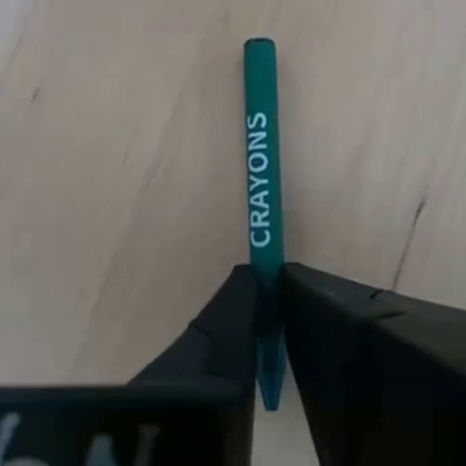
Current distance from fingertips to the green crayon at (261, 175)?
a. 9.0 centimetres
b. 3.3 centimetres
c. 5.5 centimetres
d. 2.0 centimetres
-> b. 3.3 centimetres
